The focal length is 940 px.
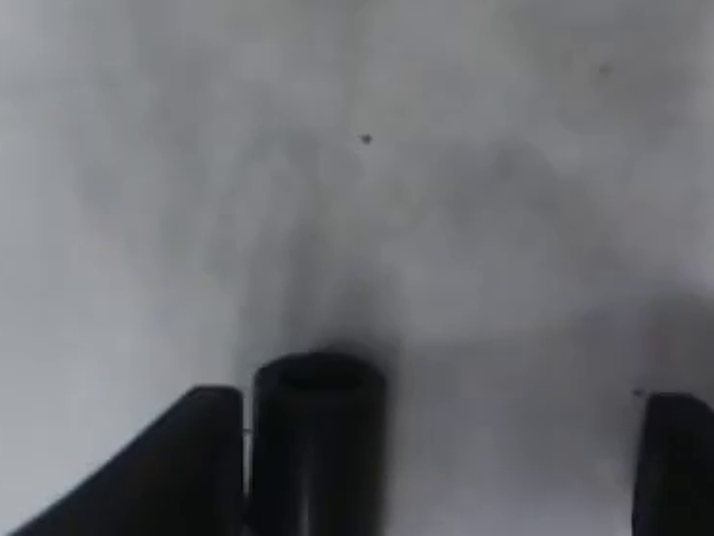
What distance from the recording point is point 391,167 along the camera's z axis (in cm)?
12.6

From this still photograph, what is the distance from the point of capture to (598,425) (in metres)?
0.13

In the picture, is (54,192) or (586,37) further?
(54,192)

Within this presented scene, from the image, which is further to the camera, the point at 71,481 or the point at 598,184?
the point at 598,184

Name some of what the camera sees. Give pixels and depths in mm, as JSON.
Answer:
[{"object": "loose sleeve", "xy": [312, 494], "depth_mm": 125}, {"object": "tabletop", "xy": [584, 75], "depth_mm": 117}]

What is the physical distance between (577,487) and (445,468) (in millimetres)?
18

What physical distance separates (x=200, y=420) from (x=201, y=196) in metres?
0.03

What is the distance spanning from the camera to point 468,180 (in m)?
0.12

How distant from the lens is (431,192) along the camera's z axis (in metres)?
0.13

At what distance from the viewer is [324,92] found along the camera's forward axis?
0.13 meters

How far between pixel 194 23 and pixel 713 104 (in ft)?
0.23

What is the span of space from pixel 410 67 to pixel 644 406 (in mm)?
55

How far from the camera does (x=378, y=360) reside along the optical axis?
0.436ft

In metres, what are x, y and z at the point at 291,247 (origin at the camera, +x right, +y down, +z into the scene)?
(-0.009, -0.003, 0.132)

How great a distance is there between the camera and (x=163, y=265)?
137mm

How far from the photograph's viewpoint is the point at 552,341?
126 mm

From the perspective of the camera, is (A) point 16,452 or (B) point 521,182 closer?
(B) point 521,182

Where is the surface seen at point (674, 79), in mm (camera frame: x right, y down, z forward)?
(40, -24, 115)
